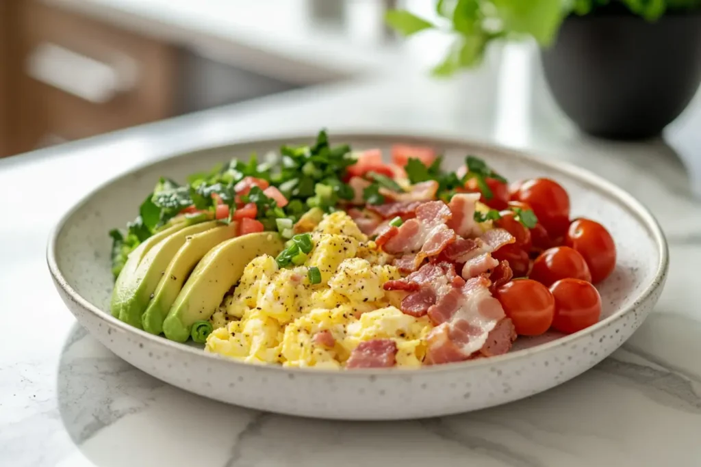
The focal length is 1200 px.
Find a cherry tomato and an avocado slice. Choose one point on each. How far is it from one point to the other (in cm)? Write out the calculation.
Cherry tomato: pixel (593, 247), depth ~ 53.4 cm
Avocado slice: pixel (215, 281), depth ~ 50.0 cm
Offset in the image plane ~ 16.5 cm
Depth offset = 53.4 - 50.0 = 3.4 cm
Distance = sqrt(offset in the image plane**2 + depth offset**2) = sqrt(16.5**2 + 3.4**2) = 16.8 cm
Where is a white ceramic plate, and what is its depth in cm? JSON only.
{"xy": [367, 386], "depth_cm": 41.7}
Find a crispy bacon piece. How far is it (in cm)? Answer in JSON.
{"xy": [466, 323], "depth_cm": 46.6}
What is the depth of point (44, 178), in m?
0.696
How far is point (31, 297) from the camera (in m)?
0.551
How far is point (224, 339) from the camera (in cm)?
47.0
